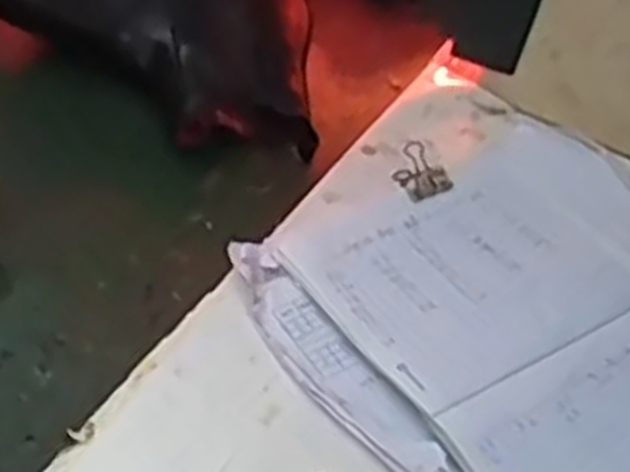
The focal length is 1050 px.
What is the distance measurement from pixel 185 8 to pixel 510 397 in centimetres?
41.1

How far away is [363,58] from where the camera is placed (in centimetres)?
89.2

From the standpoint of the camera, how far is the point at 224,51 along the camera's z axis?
32.21 inches

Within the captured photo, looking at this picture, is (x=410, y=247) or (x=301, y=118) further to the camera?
(x=301, y=118)

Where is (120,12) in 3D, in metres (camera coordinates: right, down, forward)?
(-0.155, -0.174, 0.838)

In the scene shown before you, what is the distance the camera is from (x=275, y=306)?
65.5cm

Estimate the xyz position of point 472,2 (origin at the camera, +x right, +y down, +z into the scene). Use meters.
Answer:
(0.115, -0.171, 0.809)

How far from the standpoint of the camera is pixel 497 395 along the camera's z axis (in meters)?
0.619

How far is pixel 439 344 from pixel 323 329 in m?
0.071

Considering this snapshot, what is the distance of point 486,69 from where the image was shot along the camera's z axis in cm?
83.1

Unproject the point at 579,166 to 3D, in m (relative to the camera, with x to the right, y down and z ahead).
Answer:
(0.191, -0.049, 0.791)

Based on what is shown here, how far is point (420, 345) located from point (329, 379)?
2.34 inches

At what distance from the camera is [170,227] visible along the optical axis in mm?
752

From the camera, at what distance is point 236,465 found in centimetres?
57.8

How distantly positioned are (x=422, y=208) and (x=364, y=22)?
0.277 m

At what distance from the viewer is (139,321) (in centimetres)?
68.2

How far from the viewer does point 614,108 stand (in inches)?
30.97

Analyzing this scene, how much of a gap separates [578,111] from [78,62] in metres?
0.390

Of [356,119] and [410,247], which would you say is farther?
[356,119]

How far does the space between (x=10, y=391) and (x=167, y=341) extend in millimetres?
105
